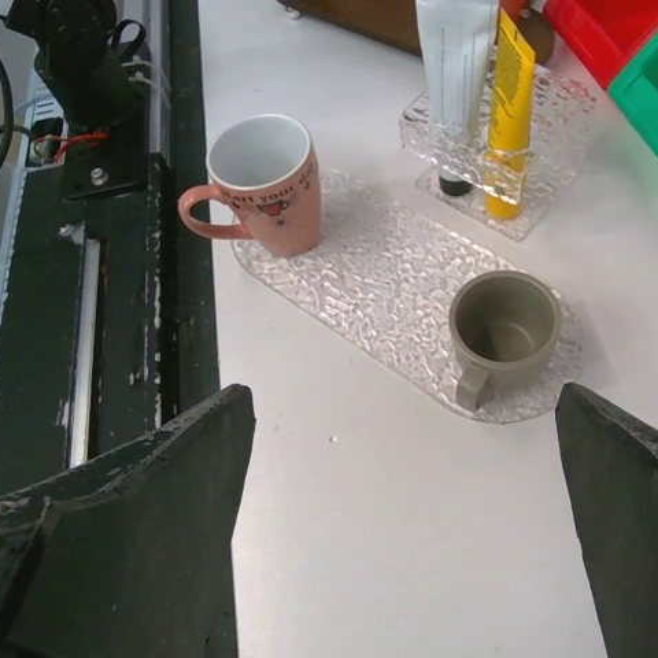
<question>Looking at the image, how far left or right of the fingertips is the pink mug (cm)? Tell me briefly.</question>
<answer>Looks like 10.3 cm left.</answer>
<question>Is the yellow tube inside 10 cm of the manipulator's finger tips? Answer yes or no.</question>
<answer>no</answer>
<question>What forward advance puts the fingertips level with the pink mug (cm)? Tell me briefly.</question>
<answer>26.7 cm more.</answer>
